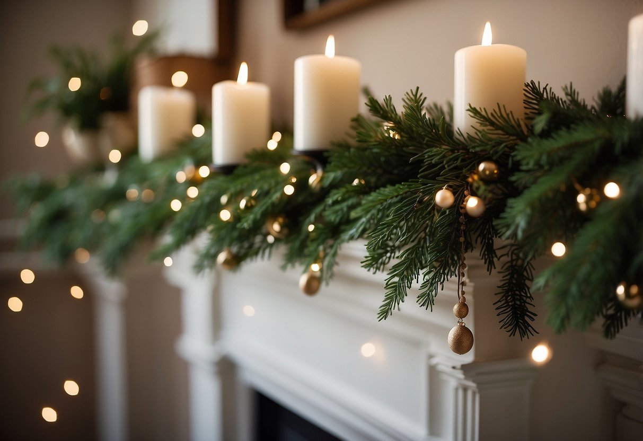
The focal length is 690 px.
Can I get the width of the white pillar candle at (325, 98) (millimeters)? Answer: 68 millimeters.
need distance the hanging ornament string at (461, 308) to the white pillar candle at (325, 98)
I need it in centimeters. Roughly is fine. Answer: 26 centimeters.
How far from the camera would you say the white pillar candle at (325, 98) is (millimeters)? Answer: 730 millimeters.
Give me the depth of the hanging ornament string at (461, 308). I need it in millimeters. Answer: 622 millimeters.
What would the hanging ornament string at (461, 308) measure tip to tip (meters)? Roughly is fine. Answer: 0.15 meters.
